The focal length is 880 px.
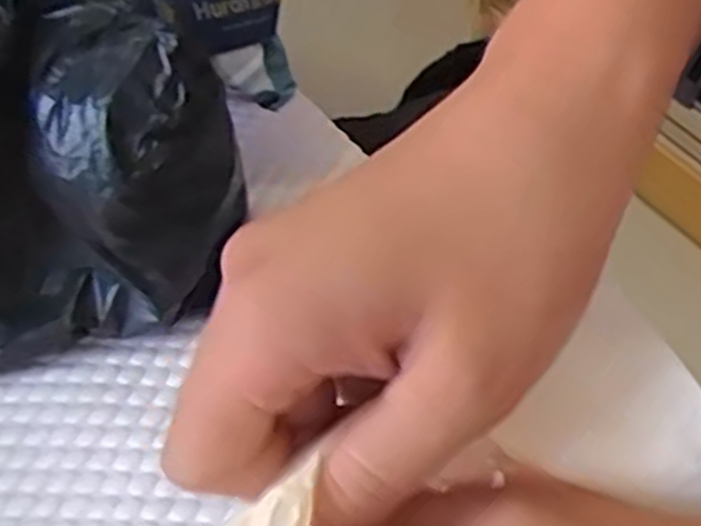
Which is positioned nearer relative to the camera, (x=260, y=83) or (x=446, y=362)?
(x=446, y=362)

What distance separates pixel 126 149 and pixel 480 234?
0.42 m

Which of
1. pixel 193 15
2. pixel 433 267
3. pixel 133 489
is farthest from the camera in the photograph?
pixel 193 15

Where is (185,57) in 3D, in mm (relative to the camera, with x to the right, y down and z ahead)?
(-96, -122, 544)

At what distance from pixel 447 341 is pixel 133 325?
18.88 inches

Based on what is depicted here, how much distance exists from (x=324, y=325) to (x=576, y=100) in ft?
0.22

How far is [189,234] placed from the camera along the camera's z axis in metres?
0.59

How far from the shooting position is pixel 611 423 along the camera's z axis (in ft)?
0.65

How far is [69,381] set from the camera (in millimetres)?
625

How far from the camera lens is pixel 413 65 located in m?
2.36

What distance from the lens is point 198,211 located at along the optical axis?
0.59 metres

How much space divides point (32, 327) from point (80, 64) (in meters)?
0.18

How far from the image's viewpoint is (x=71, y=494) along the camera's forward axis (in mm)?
569

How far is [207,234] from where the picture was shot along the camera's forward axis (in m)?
0.61

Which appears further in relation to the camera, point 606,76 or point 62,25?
point 62,25

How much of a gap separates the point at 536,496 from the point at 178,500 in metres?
0.40

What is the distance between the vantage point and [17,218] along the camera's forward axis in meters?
0.60

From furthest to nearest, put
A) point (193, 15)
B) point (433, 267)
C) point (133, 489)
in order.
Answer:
1. point (193, 15)
2. point (133, 489)
3. point (433, 267)

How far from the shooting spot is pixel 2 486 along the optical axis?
57.7cm

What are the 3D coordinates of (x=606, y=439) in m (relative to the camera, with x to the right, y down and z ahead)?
(0.059, 0.041, 0.197)

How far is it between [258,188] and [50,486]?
0.28 metres

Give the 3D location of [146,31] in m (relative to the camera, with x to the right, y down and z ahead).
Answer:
(-0.120, -0.139, 0.554)
